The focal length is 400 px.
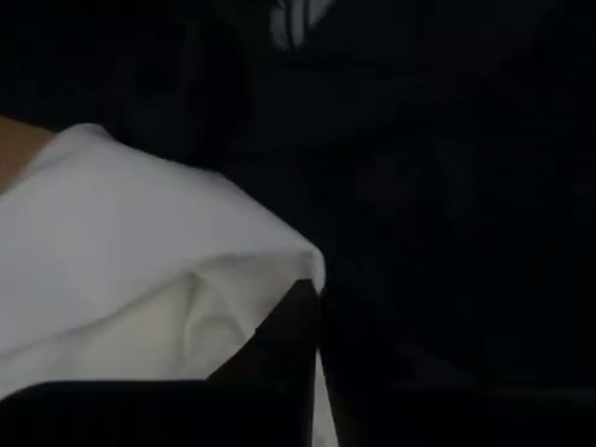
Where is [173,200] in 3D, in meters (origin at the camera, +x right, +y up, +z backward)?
(-0.039, 0.007, -0.123)

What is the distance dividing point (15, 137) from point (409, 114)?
0.153 meters

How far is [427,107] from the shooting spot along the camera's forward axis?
0.477 ft

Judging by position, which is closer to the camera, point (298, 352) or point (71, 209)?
point (298, 352)

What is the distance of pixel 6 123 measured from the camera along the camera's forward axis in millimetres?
155

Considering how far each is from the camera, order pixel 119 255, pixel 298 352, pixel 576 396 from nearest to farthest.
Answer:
pixel 576 396, pixel 298 352, pixel 119 255

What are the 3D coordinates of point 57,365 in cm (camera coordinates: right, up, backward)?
(-7.7, -4.5, -12.4)

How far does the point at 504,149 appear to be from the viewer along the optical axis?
5.75 inches

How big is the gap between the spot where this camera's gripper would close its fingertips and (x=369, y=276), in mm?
46

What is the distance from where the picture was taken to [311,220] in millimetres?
147

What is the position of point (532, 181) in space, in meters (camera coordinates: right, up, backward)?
(0.082, 0.015, -0.146)

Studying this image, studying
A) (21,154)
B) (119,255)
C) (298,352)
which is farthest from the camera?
(21,154)

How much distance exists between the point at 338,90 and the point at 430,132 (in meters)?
0.037

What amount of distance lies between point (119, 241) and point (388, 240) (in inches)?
3.62

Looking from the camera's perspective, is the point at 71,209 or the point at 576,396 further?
the point at 71,209

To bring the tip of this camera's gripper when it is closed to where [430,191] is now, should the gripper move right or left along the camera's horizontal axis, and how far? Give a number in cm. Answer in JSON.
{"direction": "right", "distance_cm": 4.2}

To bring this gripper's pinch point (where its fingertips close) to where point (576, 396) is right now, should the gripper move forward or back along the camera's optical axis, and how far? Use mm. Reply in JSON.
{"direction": "back", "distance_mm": 73}

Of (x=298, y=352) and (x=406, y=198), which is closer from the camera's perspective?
(x=298, y=352)

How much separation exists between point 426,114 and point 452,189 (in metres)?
0.028

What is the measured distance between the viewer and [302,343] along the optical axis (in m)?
0.070

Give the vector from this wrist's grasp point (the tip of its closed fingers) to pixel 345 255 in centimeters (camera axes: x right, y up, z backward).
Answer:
(1.2, 0.7, -4.0)

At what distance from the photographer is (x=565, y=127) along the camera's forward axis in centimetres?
14.5

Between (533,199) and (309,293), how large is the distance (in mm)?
99

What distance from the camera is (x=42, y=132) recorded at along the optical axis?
0.508 ft

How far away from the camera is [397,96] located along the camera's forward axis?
143mm

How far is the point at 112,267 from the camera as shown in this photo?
120mm

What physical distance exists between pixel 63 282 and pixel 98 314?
0.015 meters
